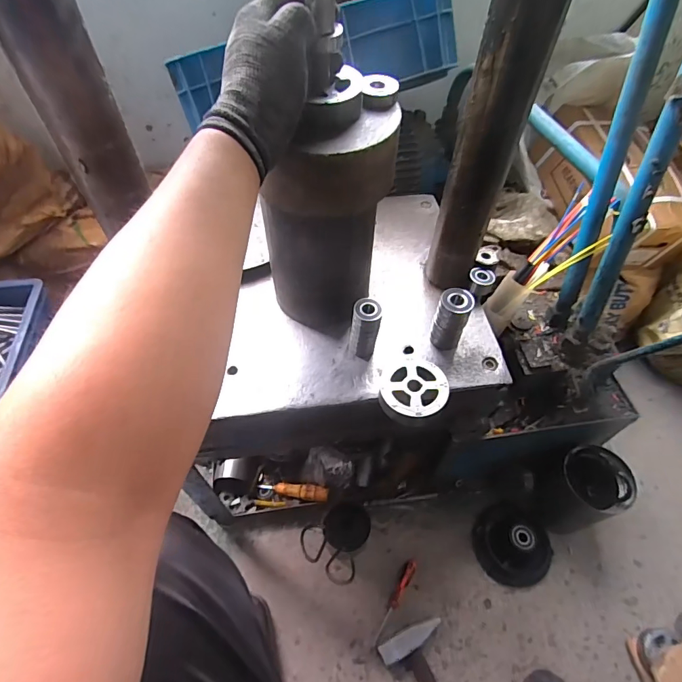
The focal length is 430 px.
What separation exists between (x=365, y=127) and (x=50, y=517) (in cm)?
37.3

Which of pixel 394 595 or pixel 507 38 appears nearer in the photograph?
pixel 507 38

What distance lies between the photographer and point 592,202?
1.801ft

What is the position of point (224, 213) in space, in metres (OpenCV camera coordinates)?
(-0.075, -0.081, 0.274)

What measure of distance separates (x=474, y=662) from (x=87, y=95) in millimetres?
956

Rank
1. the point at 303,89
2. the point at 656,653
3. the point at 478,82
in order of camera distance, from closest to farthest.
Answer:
the point at 303,89 < the point at 478,82 < the point at 656,653

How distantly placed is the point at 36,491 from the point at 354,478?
75.6 centimetres

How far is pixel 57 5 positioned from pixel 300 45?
0.590 feet

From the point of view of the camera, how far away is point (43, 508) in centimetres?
16.1

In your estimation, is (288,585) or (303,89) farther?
(288,585)

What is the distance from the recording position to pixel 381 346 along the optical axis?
570mm

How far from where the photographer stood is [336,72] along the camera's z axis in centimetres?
39.7

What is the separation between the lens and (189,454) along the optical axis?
0.233 meters

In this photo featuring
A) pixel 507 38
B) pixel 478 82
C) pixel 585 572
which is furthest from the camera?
pixel 585 572

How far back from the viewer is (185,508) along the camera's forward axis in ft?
2.811

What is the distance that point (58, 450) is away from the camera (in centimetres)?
16.9

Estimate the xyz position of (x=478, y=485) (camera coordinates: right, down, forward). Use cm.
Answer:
(28.6, 30.0, 88.7)

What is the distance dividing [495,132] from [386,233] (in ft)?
0.879

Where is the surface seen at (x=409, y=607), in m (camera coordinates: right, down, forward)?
(0.124, 0.485, 0.777)

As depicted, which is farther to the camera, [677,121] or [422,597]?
[422,597]

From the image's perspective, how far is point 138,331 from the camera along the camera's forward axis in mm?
200

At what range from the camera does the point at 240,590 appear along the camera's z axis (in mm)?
424

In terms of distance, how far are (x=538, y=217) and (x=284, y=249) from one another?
0.554 meters
